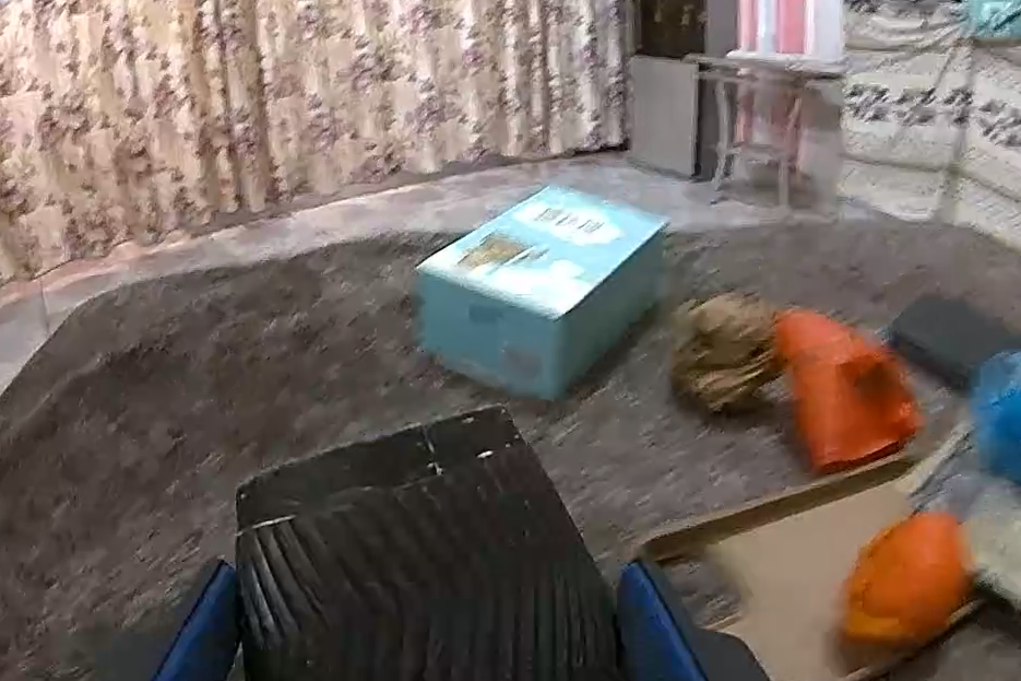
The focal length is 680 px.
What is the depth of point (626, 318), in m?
0.311
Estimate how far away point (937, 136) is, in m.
1.440
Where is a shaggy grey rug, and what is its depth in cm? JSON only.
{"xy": [166, 406], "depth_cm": 28.5}
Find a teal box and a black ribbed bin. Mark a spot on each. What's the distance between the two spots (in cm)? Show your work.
Teal box: at (543, 285), depth ≈ 26.9 cm
Black ribbed bin: at (428, 668), depth ≈ 10.0 cm
Gap in the image plane ≈ 10.0 cm
Depth gap = 26.9 - 10.0 = 16.9 cm
Total distance = √(gap in the image plane² + depth gap²) = √(10.0² + 16.9²) = 19.6 cm
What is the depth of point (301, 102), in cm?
215.9
